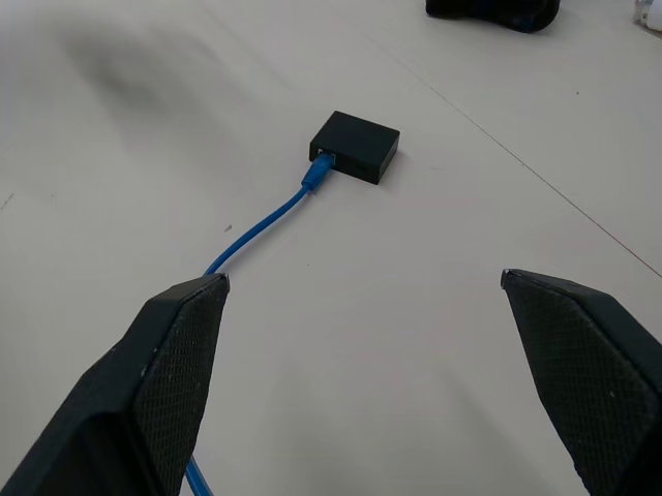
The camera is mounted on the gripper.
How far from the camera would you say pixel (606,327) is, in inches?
roughly 2.7in

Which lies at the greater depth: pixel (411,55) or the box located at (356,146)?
pixel (411,55)

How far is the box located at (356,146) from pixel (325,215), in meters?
roughly 0.058m

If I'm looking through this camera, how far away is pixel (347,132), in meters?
roughly 0.295m

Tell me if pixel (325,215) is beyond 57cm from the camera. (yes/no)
no

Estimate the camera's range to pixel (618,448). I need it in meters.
roughly 0.064m

